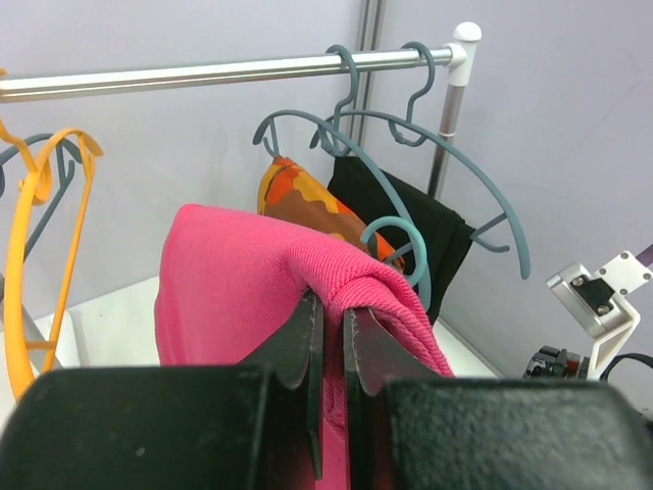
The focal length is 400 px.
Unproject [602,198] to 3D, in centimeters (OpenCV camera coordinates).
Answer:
(35.2, -6.1, 51.3)

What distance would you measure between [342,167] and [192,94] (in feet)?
0.861

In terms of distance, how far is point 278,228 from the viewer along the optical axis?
17.1 centimetres

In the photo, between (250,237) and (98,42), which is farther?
(98,42)

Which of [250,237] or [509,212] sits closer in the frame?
[250,237]

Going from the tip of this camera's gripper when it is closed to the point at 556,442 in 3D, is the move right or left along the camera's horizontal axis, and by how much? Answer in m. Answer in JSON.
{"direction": "right", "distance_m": 0.016}

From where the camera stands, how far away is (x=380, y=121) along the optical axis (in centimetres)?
79.4

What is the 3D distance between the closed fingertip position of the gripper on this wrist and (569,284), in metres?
0.166

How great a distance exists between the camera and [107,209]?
0.642 meters

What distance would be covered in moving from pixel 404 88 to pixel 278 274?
65.9 centimetres

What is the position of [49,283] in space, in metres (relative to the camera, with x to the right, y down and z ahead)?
(-0.469, 0.063, 0.655)

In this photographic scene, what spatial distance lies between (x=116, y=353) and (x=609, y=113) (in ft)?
2.576

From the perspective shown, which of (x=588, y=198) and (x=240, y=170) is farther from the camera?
(x=240, y=170)

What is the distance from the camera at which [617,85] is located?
463mm

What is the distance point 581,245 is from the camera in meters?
0.554

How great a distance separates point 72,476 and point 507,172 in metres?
0.661

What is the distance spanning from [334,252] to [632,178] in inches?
20.13

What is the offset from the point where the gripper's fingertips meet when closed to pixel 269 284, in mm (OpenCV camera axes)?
(-25, -4, 4)

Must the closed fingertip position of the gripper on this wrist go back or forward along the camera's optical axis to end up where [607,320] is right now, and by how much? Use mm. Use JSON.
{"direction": "forward", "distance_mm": 76}

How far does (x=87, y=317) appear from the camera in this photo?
27.30 inches

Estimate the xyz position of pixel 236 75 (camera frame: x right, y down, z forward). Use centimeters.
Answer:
(-8.6, -15.4, 35.8)

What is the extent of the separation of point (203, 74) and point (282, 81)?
0.373 m

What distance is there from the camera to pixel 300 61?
37.8cm

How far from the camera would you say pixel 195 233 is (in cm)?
21.5

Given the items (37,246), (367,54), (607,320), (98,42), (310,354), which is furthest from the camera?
(37,246)

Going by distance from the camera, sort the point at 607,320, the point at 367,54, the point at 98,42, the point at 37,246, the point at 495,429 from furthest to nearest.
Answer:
the point at 37,246
the point at 98,42
the point at 367,54
the point at 607,320
the point at 495,429

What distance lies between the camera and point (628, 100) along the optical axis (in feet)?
1.507
